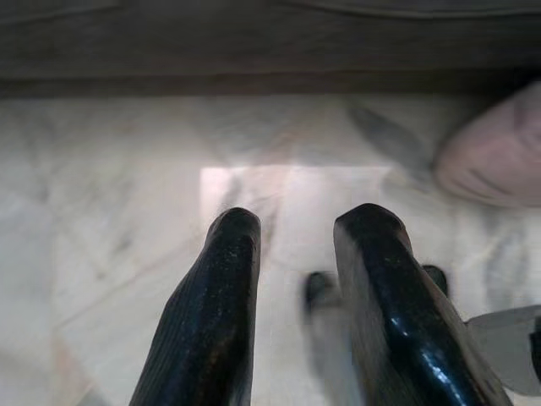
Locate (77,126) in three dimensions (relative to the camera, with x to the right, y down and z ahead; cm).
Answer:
(-46.9, -17.6, 81.9)

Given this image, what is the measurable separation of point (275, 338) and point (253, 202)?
0.843 feet

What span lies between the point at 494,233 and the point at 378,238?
2.262 feet

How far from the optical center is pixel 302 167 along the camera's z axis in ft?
2.211

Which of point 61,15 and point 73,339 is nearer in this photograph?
point 61,15

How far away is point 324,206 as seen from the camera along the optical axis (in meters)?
0.656

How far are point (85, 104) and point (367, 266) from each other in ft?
3.050

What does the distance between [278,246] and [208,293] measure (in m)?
0.592

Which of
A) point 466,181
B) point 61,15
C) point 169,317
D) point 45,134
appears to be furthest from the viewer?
point 45,134

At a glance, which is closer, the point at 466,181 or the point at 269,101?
the point at 466,181

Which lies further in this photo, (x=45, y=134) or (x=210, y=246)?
(x=45, y=134)

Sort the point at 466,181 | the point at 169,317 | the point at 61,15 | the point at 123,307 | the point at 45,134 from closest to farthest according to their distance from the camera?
the point at 169,317
the point at 61,15
the point at 466,181
the point at 123,307
the point at 45,134

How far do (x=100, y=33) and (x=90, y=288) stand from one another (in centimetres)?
48.4

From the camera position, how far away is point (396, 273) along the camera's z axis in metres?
0.065

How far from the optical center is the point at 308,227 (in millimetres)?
651

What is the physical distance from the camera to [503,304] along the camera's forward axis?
24.74 inches

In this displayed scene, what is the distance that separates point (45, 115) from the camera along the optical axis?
834 millimetres

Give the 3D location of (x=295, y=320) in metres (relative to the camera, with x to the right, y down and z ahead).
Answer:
(0.042, 0.222, 0.629)

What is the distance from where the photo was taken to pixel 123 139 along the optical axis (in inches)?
31.07

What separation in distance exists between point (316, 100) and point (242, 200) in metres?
0.266

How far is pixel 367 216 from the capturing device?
0.288 ft

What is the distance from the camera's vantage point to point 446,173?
0.585 m

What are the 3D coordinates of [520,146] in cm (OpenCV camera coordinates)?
(30.8, -6.6, 42.3)
